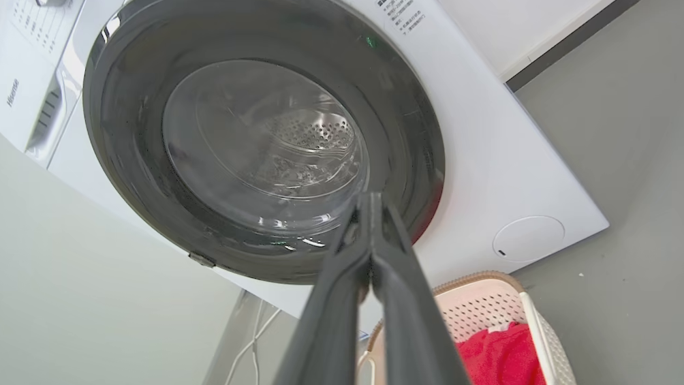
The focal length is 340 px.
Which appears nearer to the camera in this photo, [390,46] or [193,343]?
[390,46]

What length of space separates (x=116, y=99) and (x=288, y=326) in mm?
907

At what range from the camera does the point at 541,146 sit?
44.7 cm

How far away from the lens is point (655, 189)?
1.730 feet

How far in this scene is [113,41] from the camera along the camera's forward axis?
38.4 cm

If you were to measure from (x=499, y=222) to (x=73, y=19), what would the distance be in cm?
65.3

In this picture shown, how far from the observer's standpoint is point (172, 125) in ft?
1.673

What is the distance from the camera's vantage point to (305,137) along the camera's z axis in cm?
53.8

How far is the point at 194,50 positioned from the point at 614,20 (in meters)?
1.052

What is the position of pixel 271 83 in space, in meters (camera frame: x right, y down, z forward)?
(-0.097, -0.150, 0.465)

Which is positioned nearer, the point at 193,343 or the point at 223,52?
the point at 223,52

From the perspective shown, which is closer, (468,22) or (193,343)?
(468,22)

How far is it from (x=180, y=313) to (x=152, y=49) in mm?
1304

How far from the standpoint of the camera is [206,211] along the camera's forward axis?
1.944 ft

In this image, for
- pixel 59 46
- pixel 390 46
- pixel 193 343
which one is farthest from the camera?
pixel 193 343

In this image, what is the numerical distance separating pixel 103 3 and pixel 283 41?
226 mm

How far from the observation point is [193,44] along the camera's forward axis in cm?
39.1

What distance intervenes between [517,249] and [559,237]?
71mm

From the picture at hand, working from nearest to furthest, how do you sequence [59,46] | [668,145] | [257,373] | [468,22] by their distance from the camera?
[59,46] → [668,145] → [468,22] → [257,373]

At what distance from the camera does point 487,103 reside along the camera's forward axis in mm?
414

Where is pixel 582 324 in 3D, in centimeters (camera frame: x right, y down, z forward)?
(37.2, 20.4, 49.5)

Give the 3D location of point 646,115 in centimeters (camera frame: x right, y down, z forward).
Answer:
(61.0, -15.4, 61.8)

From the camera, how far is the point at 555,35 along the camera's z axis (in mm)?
869
